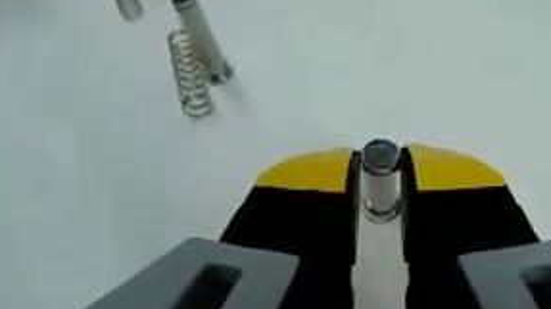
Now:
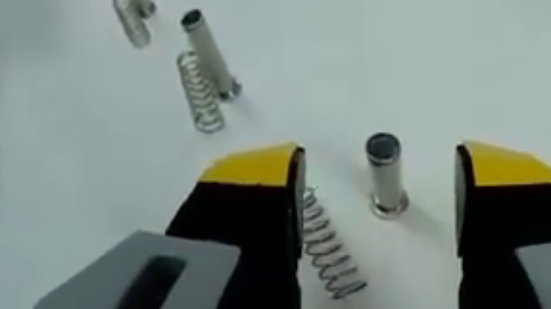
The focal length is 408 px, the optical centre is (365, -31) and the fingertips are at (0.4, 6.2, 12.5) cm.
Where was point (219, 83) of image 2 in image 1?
[210, 65]
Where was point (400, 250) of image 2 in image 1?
[390, 254]
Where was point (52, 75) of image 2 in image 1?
[41, 46]
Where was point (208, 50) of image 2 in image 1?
[199, 31]
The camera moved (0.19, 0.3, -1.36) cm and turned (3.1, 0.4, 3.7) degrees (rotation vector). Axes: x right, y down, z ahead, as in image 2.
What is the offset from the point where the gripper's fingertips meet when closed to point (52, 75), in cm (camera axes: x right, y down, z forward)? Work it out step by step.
In image 1: (41, 46)
Lens distortion: too large to triangulate
Estimated depth: about 22.2 cm
Right of the camera: about -22.5 cm
Down from the camera: about 7.7 cm
From the fingertips = (right, down, depth) - fingertips = (-22.5, 7.7, 22.2) - (0.4, 6.2, 12.5) = (-22.9, 1.5, 9.7) cm
Between the fingers? no
